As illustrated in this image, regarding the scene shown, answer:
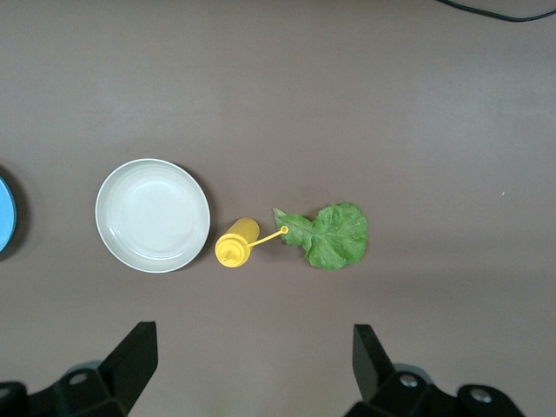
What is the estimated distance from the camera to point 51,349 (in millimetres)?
641

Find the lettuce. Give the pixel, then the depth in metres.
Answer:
(330, 234), 0.571 metres

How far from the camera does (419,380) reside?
10.4cm

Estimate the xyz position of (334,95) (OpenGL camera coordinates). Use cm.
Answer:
(8.8, 18.9, -55.2)

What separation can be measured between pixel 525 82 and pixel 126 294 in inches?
30.60

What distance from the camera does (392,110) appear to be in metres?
0.553

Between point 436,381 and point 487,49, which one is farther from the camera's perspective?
point 436,381

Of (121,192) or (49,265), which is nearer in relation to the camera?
(121,192)

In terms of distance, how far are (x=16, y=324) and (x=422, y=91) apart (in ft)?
2.785

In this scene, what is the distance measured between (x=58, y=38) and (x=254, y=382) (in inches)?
27.40

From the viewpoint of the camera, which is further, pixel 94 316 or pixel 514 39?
pixel 94 316

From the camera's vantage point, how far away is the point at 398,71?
543mm

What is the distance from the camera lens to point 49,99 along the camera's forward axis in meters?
0.567

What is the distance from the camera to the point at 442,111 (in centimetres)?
55.1

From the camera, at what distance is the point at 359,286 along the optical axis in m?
0.603

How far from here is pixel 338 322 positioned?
0.615m

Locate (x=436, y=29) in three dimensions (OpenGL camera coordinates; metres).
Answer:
(0.249, 0.289, -0.531)

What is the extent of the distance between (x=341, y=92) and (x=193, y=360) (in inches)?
21.89
